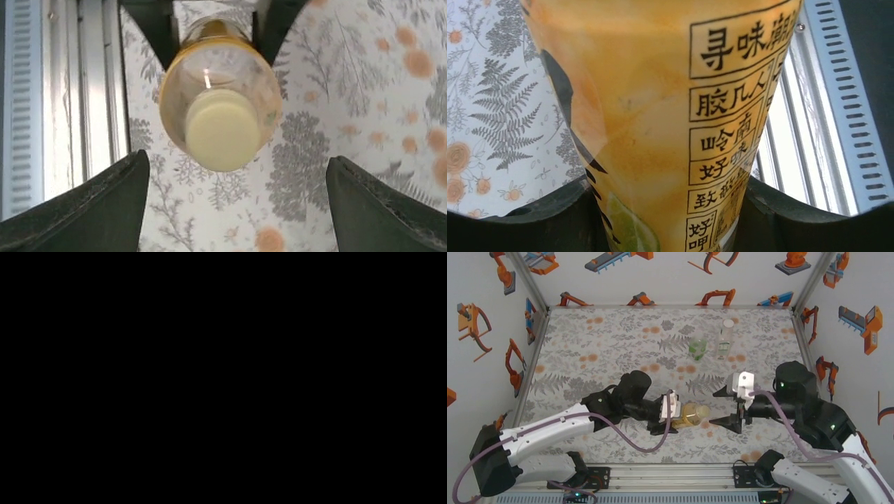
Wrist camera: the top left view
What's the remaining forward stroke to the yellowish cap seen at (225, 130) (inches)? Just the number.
0.7

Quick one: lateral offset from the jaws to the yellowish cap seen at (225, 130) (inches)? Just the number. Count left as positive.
0.2

